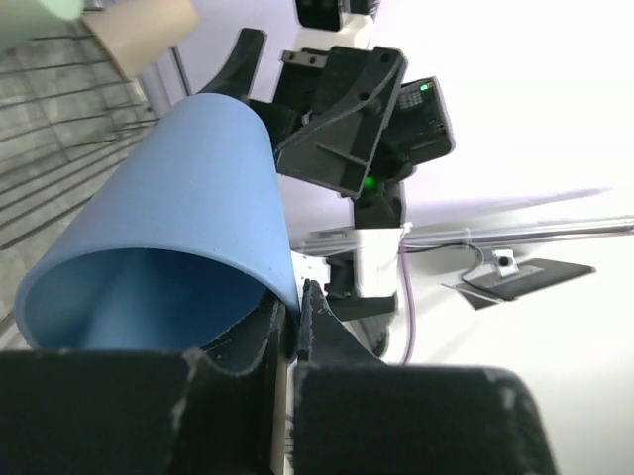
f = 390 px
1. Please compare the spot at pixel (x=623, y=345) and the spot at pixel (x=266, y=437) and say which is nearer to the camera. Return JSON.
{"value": "spot at pixel (x=266, y=437)"}
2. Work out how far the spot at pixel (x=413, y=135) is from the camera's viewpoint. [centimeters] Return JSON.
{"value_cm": 33.7}
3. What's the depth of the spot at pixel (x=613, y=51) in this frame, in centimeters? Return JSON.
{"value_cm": 64.7}
